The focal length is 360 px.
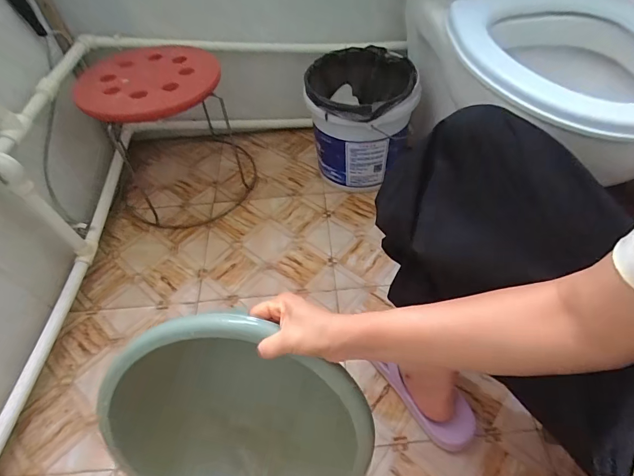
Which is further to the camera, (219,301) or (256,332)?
(219,301)

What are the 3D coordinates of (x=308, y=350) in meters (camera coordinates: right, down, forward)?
(-0.009, 0.113, 0.363)

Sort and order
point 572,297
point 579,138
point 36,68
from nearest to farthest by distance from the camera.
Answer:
point 572,297 < point 579,138 < point 36,68

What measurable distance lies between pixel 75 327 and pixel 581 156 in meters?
0.933

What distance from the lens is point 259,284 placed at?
2.552 feet

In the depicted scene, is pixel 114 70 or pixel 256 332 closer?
pixel 256 332

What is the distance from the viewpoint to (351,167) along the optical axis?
0.876 m

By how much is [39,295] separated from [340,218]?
665mm

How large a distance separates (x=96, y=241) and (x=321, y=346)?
664 millimetres

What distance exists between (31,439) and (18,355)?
0.149m

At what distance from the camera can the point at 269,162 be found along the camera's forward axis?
1.037 metres

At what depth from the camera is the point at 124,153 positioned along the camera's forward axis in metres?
0.952

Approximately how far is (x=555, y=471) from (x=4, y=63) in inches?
45.32

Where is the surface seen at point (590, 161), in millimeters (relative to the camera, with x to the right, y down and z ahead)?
(375, -105, 493)

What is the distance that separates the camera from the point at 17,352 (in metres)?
0.649

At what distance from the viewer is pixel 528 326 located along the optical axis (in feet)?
1.084

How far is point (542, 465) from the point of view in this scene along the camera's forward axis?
55.1 cm

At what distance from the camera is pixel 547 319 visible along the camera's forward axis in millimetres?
324

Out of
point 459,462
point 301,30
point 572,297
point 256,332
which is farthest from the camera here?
point 301,30

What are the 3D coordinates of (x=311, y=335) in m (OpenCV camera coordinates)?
(-0.006, 0.099, 0.365)

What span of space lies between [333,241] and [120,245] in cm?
50.9

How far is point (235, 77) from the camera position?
102.0 centimetres

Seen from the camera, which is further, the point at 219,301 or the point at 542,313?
the point at 219,301
